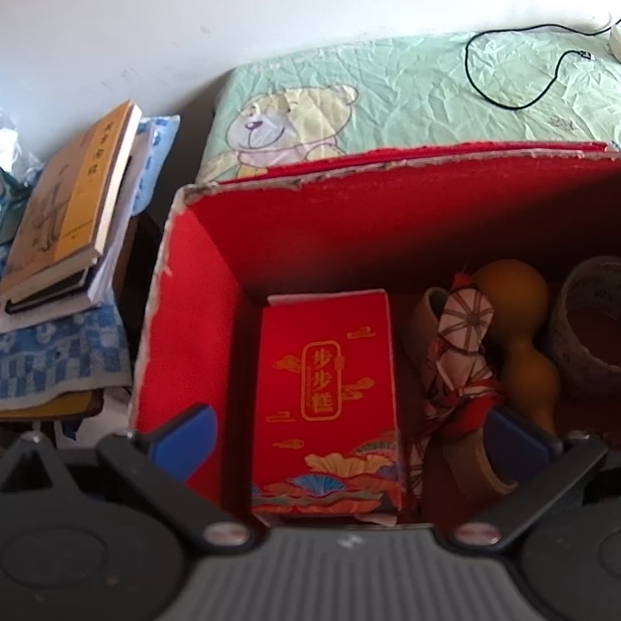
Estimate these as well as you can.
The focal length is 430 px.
(1) Compute the norm of the vector from the small red gift box seen at [326, 435] to the red cardboard box seen at [399, 224].
[A] 0.224 meters
[B] 0.125 meters
Solution: [B]
(2) 0.2 meters wide hole, the small red gift box seen at [326, 435] pass or not
[A] No
[B] Yes
Solution: [B]
